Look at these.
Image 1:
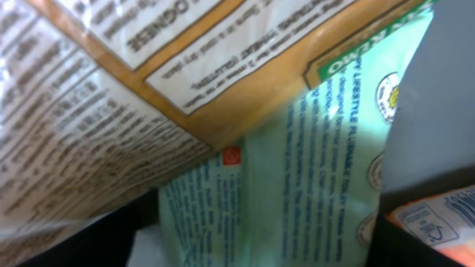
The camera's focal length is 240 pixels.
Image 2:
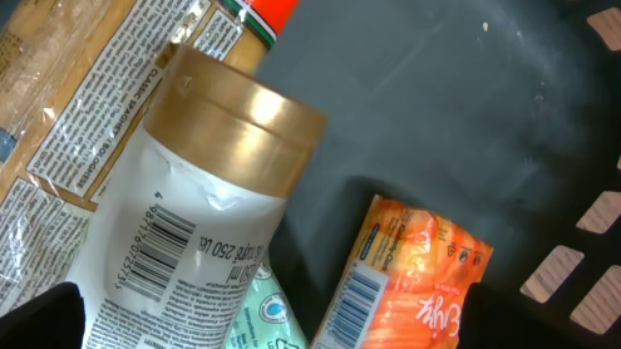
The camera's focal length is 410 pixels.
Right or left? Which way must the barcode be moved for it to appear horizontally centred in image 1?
Left.
